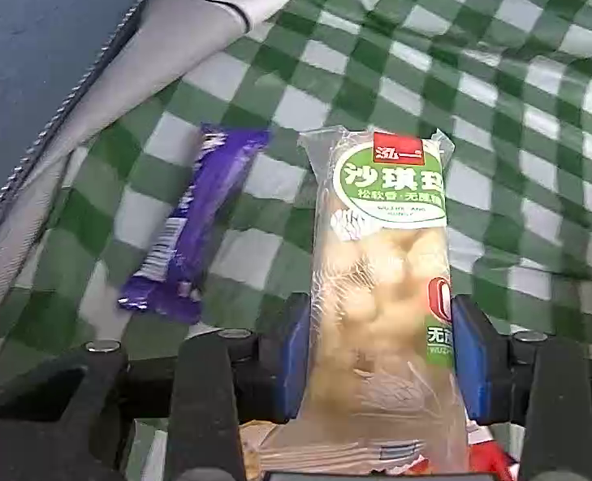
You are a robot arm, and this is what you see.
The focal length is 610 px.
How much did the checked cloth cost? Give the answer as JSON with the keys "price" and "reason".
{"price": null, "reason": "The photo doesn't show what the cloth cost."}
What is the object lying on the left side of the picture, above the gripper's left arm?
It is a small snack in a shiny purple wrapper.
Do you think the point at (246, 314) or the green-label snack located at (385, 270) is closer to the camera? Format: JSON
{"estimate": "green-label snack located at (385, 270)"}
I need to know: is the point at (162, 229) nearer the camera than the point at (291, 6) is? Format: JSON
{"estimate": true}
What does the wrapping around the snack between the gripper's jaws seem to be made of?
It seems to be made of clear, thin plastic.
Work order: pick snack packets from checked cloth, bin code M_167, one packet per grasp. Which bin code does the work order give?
Bin code M_167
